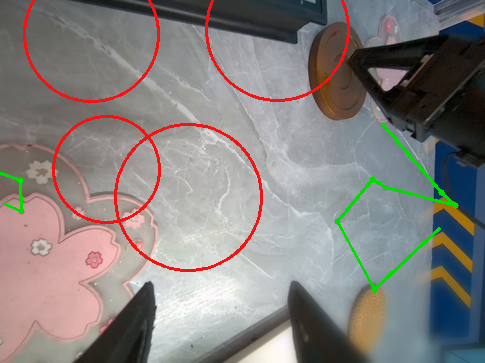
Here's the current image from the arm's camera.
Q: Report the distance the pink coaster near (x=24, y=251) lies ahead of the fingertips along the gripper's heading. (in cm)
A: 4 cm more.
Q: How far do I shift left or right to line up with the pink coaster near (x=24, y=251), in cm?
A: Maybe 12 cm to the left.
